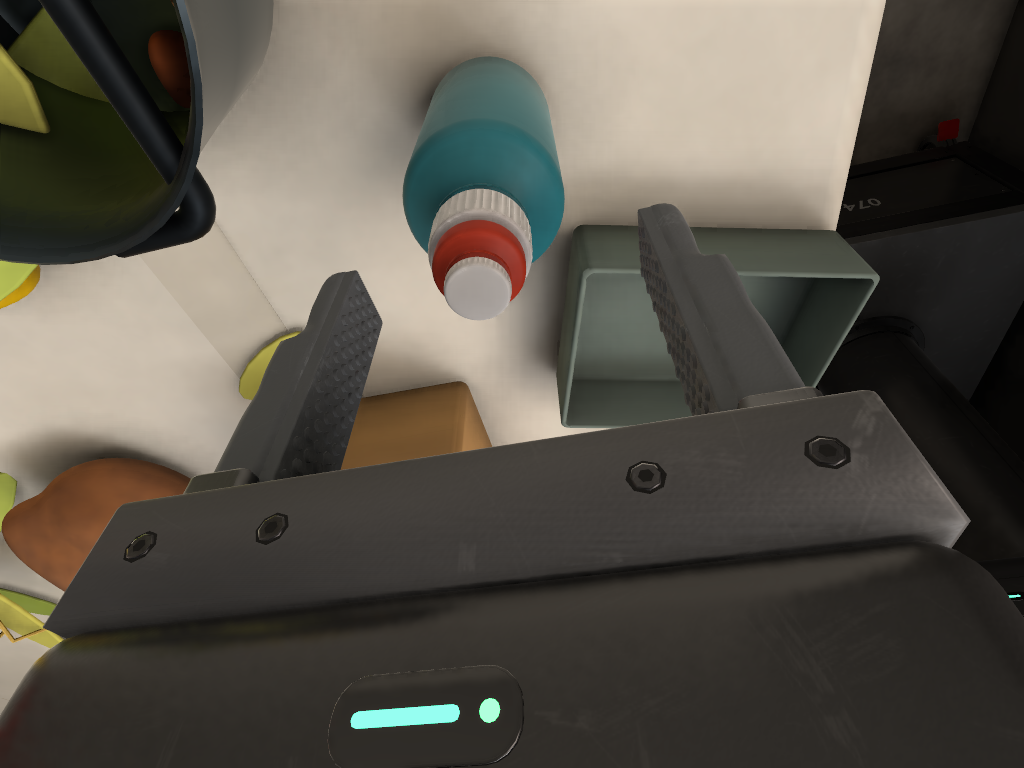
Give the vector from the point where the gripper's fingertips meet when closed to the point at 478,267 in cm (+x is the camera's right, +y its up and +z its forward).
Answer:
(-0.5, -0.4, -2.1)

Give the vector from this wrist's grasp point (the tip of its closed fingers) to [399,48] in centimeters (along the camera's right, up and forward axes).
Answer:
(-4.3, 10.6, 6.3)

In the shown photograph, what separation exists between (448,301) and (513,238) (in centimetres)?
2.4

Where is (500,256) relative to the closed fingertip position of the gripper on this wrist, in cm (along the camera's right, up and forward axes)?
(0.1, 0.0, -1.4)

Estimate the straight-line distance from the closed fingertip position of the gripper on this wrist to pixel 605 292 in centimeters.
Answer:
15.5

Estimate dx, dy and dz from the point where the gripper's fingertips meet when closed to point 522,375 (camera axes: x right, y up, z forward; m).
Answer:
(0.011, -0.028, 0.191)

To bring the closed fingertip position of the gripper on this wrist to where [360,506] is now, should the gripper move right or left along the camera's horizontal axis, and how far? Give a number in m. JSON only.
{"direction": "left", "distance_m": 0.017}

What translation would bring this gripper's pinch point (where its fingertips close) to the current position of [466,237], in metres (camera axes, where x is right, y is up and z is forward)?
(-0.008, 0.005, -0.017)

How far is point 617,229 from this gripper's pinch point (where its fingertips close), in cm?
13.4

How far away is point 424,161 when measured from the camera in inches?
6.20

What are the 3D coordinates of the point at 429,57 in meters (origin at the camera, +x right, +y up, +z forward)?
(-0.035, 0.137, 0.217)

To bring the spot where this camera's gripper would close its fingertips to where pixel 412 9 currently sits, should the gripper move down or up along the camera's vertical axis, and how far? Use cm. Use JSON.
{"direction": "up", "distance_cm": 11.5}

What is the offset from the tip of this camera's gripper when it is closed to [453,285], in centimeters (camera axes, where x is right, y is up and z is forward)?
(-1.1, -0.8, -1.8)

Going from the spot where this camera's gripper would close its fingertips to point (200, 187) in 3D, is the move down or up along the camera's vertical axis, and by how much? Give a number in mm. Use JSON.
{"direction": "up", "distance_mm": 26}

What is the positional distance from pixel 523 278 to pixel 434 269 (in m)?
0.024

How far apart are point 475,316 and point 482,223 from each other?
2.4 centimetres

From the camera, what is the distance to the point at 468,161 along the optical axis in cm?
15.3

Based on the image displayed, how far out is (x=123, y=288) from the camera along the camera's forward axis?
0.962ft

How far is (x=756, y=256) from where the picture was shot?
24.7 centimetres

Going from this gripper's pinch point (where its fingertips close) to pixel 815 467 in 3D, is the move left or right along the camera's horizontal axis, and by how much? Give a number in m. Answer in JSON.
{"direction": "right", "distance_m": 0.038}
